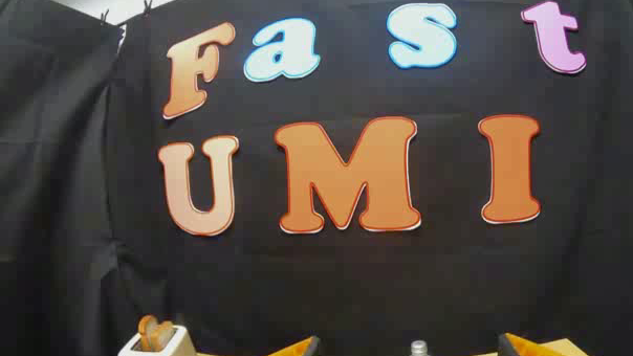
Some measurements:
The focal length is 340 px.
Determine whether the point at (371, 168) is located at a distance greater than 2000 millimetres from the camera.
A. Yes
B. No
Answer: B
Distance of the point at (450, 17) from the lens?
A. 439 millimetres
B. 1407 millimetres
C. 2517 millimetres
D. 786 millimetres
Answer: D
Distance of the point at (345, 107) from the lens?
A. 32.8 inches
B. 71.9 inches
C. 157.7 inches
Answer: A
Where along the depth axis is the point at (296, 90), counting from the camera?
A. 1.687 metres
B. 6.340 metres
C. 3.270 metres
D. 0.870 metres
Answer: D
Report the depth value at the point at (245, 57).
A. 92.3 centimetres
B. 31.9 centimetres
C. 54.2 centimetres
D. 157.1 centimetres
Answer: A
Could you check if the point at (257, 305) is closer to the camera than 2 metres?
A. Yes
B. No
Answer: A
